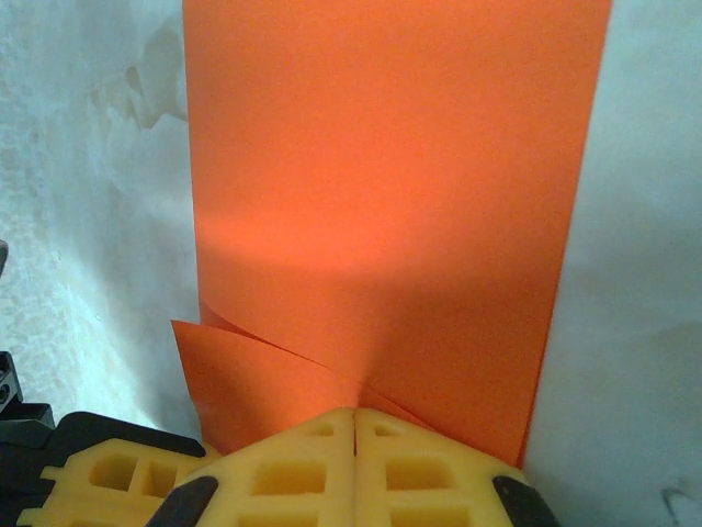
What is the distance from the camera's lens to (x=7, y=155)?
0.286 m

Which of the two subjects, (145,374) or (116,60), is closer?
(116,60)

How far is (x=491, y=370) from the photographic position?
0.070 m

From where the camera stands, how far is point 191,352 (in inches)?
5.41

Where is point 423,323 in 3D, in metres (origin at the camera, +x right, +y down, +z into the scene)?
(0.013, 0.010, 0.077)

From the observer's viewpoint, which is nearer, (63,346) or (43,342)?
(63,346)

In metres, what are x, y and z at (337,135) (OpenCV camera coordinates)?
(-0.003, -0.026, 0.084)

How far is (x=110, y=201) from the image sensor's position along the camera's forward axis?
0.174 m

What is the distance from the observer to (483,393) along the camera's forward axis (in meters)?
0.072

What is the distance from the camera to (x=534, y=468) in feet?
0.225

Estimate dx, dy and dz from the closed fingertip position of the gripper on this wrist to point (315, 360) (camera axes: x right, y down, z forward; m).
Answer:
(-0.009, -0.014, 0.005)

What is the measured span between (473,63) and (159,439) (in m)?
0.125

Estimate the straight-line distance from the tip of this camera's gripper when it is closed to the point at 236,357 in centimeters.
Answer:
4.3

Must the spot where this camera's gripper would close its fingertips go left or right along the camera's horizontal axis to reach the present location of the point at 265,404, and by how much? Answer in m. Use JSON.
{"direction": "left", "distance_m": 0.023}

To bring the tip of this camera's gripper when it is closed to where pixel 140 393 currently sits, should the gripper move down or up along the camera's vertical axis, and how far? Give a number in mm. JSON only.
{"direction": "down", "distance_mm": 19}

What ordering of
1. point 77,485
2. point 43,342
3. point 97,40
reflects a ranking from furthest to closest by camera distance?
1. point 43,342
2. point 97,40
3. point 77,485

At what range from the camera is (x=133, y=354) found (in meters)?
0.185

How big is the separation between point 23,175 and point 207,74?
228 millimetres

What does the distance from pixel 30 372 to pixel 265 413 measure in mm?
353

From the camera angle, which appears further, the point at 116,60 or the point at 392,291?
the point at 116,60

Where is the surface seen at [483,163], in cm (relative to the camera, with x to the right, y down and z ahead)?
(2.0, -1.6, 6.5)

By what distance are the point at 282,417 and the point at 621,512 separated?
0.246 ft

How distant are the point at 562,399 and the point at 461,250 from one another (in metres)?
0.027

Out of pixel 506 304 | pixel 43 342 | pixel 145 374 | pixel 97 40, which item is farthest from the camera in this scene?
pixel 43 342

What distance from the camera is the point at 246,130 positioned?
0.103m

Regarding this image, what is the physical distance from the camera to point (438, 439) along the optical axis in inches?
2.98

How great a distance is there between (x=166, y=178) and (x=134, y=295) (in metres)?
0.060
